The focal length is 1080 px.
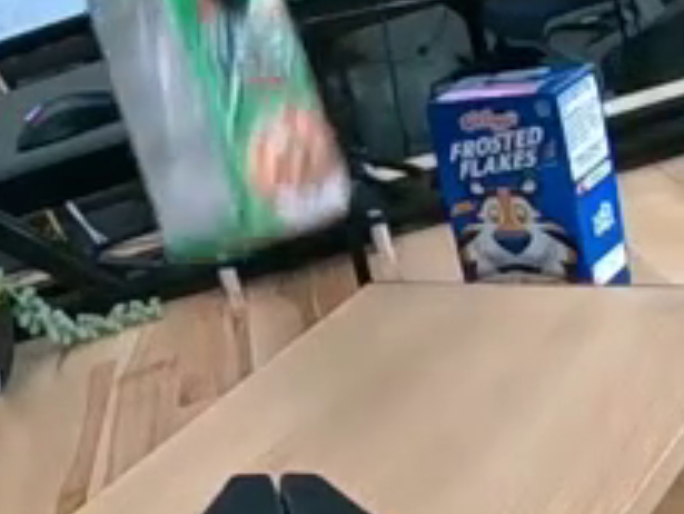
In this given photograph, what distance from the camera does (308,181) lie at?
1.399 feet

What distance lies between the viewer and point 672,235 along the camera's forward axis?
25.65 inches

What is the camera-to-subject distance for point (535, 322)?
0.475 meters

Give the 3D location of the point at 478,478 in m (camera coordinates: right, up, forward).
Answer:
(0.045, -0.075, 0.374)

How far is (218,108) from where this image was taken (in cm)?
41.9

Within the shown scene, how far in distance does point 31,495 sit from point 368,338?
0.626 feet

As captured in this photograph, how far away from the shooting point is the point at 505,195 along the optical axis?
56.3cm

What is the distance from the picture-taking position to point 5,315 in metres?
0.671

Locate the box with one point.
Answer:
(218, 65)

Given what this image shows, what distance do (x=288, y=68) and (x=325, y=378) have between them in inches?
5.20

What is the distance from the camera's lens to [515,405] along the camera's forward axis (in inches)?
16.32

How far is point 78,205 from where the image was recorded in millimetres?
1099

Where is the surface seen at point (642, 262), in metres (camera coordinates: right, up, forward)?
(0.161, -0.004, 0.627)

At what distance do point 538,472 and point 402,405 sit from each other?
0.259 feet

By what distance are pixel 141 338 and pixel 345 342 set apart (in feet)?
0.788
